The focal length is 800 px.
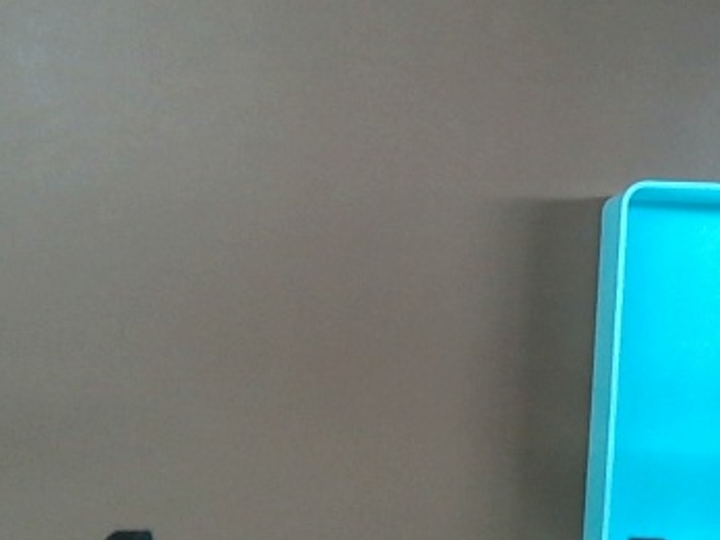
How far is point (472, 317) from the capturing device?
1.899 feet

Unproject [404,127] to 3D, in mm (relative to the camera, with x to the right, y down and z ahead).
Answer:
(33, -102, 572)

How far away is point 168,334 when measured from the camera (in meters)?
0.60

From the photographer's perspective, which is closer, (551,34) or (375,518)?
(551,34)

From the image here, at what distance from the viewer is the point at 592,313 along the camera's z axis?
0.57 meters

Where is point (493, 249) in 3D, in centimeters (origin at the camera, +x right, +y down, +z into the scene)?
(9.7, -1.5, 57.3)

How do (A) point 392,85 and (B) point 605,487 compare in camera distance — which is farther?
(A) point 392,85

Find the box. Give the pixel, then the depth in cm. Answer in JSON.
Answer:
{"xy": [609, 445], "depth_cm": 48.8}

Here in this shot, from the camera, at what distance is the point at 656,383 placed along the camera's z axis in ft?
1.88

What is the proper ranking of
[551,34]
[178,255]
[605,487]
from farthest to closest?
1. [178,255]
2. [551,34]
3. [605,487]

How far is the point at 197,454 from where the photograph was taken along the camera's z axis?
0.60 meters

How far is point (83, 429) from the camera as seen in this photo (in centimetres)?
61.1

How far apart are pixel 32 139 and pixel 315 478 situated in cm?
31.8

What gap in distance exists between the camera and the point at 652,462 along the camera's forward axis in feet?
1.90

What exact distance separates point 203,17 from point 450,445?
0.35m

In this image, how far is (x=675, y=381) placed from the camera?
22.47 inches

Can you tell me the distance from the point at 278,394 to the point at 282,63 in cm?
23.8

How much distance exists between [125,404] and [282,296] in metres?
0.14
